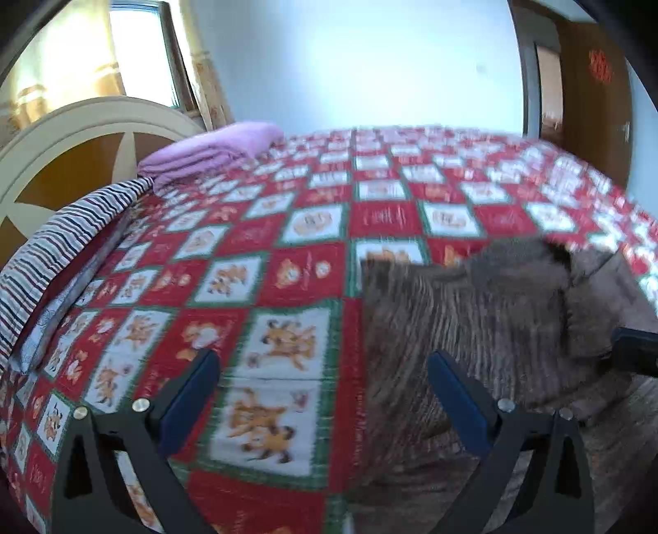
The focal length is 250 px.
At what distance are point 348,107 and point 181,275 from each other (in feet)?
5.693

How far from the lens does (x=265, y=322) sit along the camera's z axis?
230 millimetres

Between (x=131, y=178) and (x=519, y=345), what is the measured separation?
1240 millimetres

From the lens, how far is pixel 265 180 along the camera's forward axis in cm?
55.7

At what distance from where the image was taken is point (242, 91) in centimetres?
134.6

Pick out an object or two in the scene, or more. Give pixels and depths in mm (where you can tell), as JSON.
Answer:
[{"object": "checkered quilt", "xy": [288, 255], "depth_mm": 303}, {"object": "brown ribbed garment", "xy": [485, 329], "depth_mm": 175}, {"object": "headboard", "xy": [82, 140]}, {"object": "checked quilt", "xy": [263, 263], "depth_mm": 301}, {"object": "folded pink blanket", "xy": [214, 152], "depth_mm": 723}]

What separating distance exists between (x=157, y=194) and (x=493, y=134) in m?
1.451

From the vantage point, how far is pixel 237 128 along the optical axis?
0.821 meters

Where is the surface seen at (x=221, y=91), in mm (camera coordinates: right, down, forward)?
(-624, -1170, 1149)

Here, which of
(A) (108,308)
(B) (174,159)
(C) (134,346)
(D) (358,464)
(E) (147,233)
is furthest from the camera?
(B) (174,159)

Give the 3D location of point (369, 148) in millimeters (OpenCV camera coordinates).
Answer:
(139, -388, 659)

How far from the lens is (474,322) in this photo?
0.182m

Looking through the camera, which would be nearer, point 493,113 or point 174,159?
point 174,159

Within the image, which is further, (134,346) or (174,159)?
(174,159)

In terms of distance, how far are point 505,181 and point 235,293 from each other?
0.534 metres

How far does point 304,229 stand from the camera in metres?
0.335

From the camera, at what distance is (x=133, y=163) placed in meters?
0.762

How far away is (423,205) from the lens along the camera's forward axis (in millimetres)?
346
